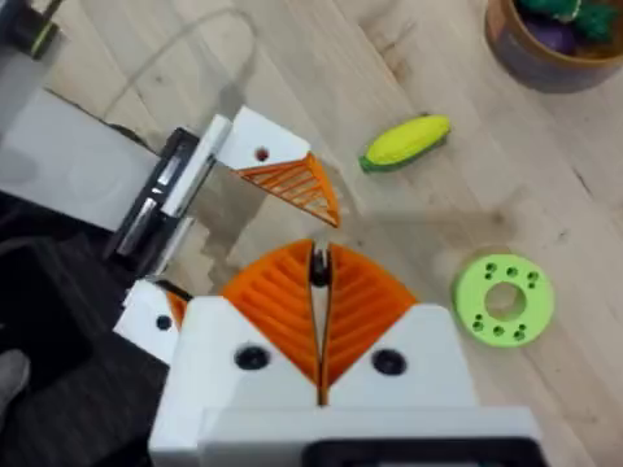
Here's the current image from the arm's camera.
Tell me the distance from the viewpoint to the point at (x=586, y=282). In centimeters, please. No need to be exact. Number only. 46
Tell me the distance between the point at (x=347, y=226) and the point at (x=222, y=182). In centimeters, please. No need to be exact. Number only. 14
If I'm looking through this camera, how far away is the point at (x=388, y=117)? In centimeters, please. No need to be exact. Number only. 47
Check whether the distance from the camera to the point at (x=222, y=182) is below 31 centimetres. No
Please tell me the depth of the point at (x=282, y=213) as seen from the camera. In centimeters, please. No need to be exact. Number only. 49
